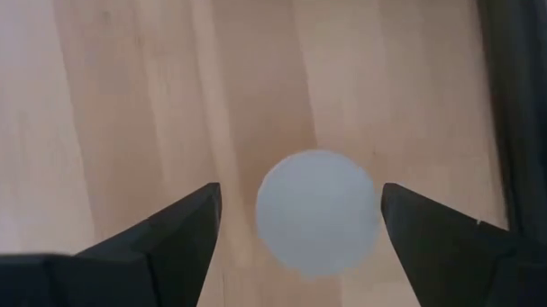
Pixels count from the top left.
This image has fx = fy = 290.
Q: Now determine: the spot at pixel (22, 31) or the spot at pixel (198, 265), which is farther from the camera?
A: The spot at pixel (22, 31)
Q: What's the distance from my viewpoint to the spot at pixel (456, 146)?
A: 16.3 centimetres
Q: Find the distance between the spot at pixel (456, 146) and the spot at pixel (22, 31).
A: 26.4 centimetres
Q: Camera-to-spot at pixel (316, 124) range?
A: 16.7 centimetres
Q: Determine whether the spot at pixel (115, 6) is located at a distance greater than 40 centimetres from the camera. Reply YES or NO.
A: NO
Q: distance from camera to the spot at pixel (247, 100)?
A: 16.9 centimetres
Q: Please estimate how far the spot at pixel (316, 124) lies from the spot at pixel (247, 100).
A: 4.2 centimetres
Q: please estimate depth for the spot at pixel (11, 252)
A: 17.8 centimetres
